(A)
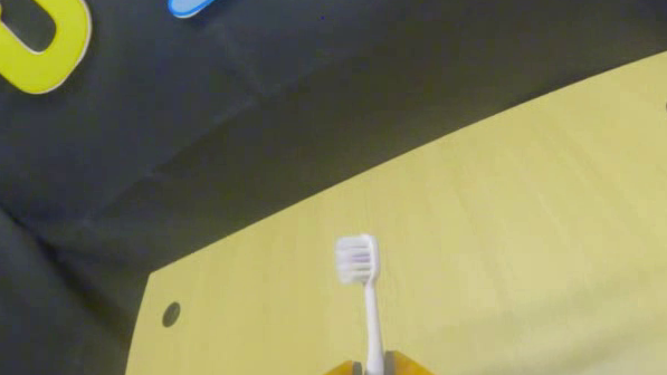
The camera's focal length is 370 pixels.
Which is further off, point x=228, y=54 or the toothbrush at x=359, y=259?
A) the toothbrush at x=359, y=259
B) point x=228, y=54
B)
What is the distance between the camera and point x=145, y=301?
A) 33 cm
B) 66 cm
B)
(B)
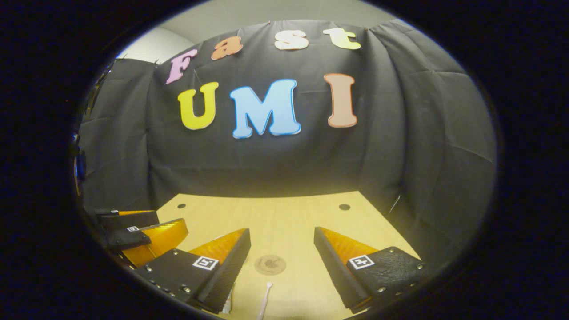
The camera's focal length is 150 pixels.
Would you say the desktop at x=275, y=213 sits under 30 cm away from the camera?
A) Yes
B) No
B)
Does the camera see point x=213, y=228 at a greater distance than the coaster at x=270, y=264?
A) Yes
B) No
A)
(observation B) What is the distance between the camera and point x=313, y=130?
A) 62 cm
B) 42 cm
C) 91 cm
A)
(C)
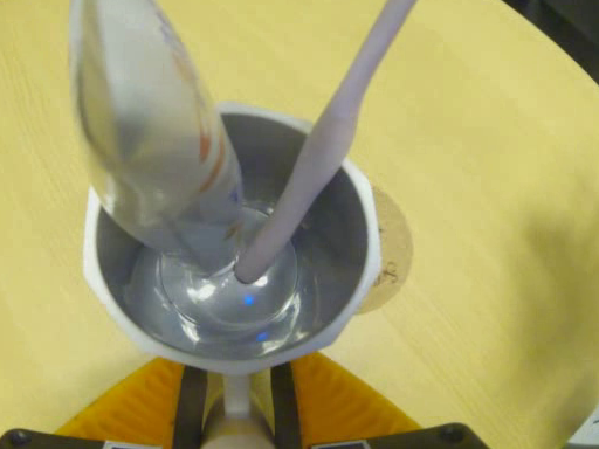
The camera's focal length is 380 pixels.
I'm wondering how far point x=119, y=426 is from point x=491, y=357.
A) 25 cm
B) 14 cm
A)
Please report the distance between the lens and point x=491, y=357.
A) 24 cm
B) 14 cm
A)
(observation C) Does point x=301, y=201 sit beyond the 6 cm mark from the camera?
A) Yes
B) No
A)
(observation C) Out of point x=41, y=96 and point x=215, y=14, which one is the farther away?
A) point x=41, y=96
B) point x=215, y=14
B)
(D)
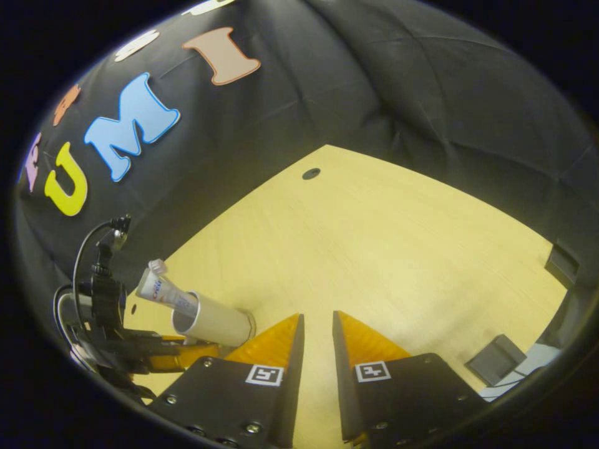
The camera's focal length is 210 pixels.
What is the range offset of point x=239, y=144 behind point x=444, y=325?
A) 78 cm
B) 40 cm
B)
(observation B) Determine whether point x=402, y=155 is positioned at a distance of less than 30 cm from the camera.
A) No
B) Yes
A)
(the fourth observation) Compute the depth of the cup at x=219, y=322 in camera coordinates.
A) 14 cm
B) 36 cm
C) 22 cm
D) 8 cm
C)
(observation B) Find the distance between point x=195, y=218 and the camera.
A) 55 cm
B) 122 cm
A)
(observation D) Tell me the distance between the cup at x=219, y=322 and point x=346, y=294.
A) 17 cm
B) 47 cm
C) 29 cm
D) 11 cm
A)
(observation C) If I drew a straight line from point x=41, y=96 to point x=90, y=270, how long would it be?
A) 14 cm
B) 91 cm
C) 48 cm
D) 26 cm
D)
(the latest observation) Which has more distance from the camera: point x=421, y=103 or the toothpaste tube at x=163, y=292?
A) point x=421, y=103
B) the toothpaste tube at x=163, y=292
A)
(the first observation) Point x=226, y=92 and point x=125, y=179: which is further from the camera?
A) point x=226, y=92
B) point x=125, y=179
B)
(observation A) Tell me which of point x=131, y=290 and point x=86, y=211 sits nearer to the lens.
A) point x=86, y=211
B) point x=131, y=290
A)
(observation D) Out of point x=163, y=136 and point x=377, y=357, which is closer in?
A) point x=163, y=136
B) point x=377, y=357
B)
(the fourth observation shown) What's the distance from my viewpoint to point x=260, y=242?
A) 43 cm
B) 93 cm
A)
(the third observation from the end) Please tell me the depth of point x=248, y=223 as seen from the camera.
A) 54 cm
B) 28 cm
A)
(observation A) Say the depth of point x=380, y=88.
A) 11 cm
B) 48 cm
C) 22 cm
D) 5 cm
B)
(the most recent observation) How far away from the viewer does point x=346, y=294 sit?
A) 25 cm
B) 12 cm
A)
